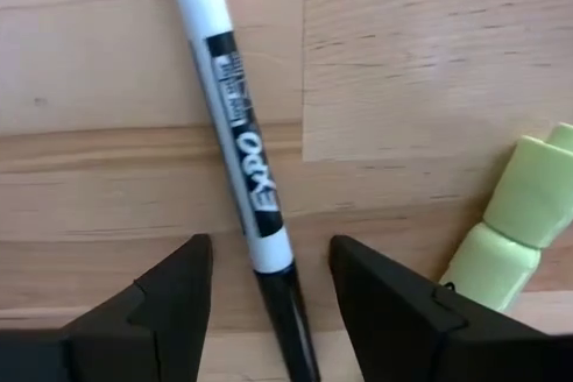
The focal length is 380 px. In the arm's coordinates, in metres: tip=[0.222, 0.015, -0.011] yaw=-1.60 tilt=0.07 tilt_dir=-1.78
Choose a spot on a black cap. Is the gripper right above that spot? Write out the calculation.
Black cap: pixel (289, 326)
Where the gripper would land: (280, 255)
Gap right in the picture ~ 0.001 m
Gap up in the picture ~ -0.015 m
Picture right, in the arm's axes = (cos(yaw), sin(yaw)) = (cos(-1.60), sin(-1.60)) = (-0.029, -1.000)
Picture up, in the arm's axes = (-sin(yaw), cos(yaw)) = (1.000, -0.029)
Move = gap right * picture right + gap up * picture up = 0.001 * (-0.029, -1.000) + (-0.015) * (1.000, -0.029) = (-0.015, -0.001) m
Goal = tip + move = (0.222, 0.015) + (-0.015, -0.001) = (0.207, 0.014) m
Distance to move = sqrt((-0.015)**2 + (-0.001)**2) = 0.015 m
Lined up (within 0.02 m)? 0.015 < 0.02, so yes
